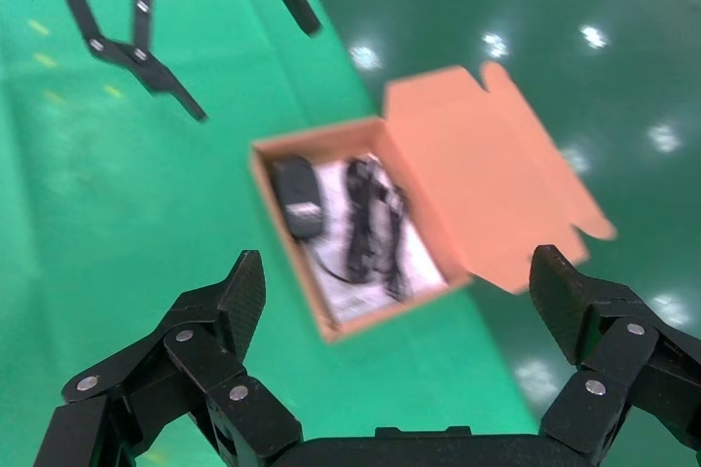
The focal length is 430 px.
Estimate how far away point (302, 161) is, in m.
0.513
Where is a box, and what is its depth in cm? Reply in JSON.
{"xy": [460, 141], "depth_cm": 56.3}
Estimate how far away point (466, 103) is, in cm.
59.7
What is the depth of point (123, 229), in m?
0.452
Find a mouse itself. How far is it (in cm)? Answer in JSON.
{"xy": [293, 174], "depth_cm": 50.3}
